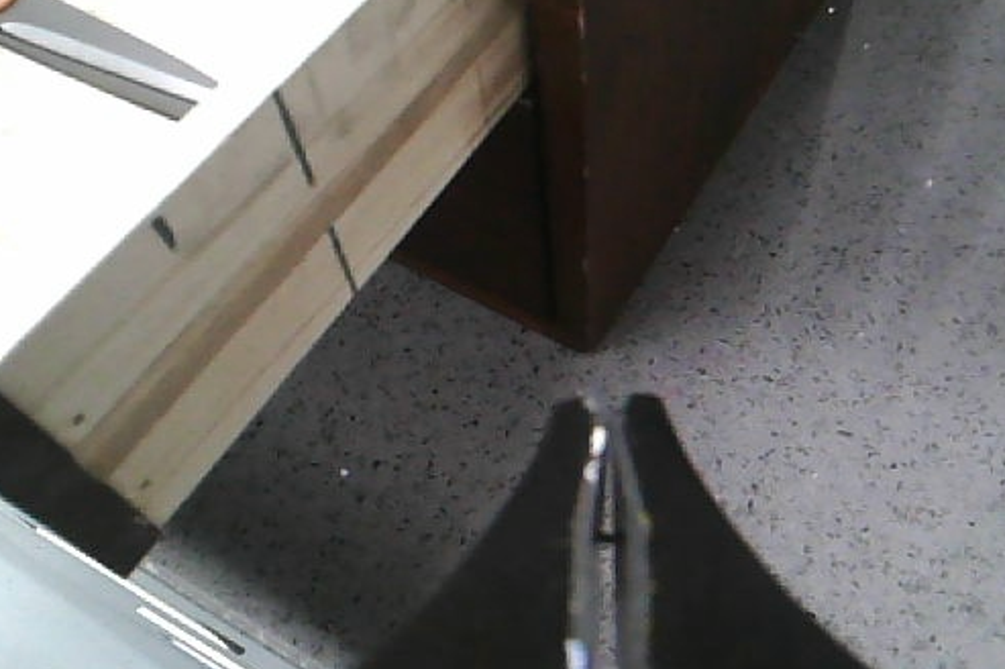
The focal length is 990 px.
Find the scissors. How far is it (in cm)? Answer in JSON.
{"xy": [1, 9], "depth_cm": 23.7}
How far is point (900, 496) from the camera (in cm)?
29.2
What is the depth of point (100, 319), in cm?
14.1
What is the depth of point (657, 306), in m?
0.332
